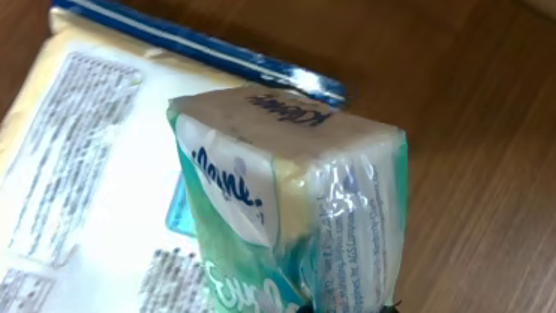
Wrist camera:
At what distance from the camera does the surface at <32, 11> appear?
I'd estimate 0.249 m.
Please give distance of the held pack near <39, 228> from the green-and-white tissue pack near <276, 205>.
roughly 0.159 m
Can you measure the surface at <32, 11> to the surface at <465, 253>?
Roughly 0.238 m in a straight line.
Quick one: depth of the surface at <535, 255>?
Roughly 0.226 m from the viewpoint.
